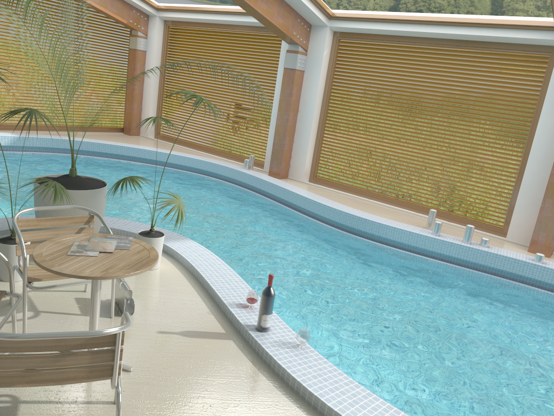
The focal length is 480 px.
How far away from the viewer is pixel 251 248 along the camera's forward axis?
6285 mm

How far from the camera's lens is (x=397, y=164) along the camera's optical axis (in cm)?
909

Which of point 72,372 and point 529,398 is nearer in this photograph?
point 72,372

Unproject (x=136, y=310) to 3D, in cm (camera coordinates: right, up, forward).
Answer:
(-109, -79, 373)

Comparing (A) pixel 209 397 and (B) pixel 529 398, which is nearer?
(A) pixel 209 397

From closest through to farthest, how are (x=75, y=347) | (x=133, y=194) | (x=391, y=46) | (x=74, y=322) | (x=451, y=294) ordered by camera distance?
1. (x=75, y=347)
2. (x=74, y=322)
3. (x=451, y=294)
4. (x=133, y=194)
5. (x=391, y=46)

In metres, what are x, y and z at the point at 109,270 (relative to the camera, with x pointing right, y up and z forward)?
(-0.92, -0.34, 2.64)

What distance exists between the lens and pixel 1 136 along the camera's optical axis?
956 centimetres

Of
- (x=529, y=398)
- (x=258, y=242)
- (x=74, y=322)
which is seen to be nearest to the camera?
(x=74, y=322)

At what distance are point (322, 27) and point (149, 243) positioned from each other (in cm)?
643

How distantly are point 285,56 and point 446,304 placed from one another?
596 cm

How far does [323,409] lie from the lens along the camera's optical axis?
9.29ft

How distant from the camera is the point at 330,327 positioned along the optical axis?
4.47 meters

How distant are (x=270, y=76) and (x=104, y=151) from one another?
4.00 metres

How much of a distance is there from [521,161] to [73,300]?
269 inches

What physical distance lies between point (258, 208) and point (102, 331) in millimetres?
6326

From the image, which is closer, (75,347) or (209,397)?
(75,347)

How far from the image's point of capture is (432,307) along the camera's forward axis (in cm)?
527

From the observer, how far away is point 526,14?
14.7m

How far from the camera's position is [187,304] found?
3949 millimetres

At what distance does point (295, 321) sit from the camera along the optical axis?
449 cm

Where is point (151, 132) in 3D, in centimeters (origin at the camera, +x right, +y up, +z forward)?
(-333, 201, 1276)

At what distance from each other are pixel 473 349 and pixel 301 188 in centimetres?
528
